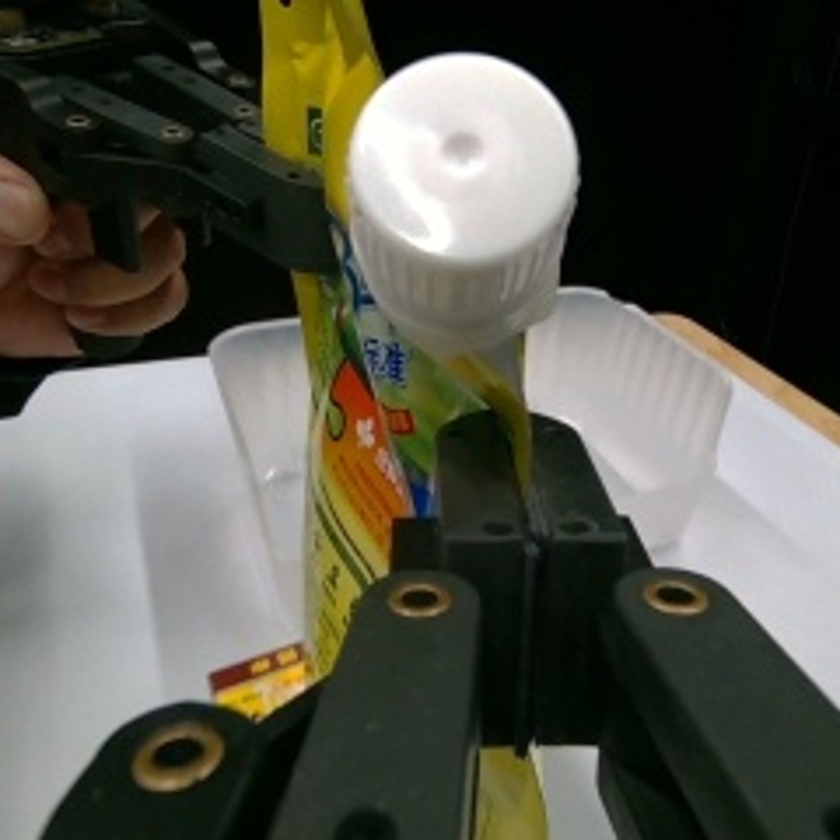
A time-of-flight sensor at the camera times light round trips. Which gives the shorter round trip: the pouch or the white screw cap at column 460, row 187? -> The white screw cap.
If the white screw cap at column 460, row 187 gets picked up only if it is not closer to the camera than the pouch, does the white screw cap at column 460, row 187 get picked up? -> No.
